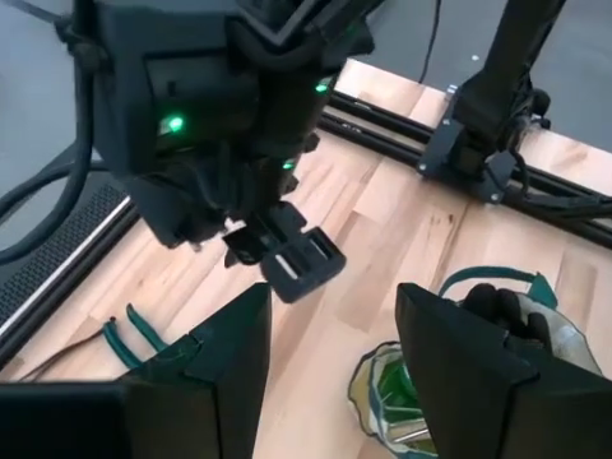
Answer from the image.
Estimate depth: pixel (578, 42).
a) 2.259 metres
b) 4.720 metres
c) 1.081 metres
a

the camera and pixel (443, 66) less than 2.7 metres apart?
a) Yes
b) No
a

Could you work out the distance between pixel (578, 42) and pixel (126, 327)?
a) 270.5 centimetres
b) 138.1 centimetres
a

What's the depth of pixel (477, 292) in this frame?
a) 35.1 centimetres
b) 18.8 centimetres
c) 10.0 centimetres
a

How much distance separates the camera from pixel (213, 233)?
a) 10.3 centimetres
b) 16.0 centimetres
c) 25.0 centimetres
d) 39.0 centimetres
c

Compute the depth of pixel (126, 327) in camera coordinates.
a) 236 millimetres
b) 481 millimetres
b

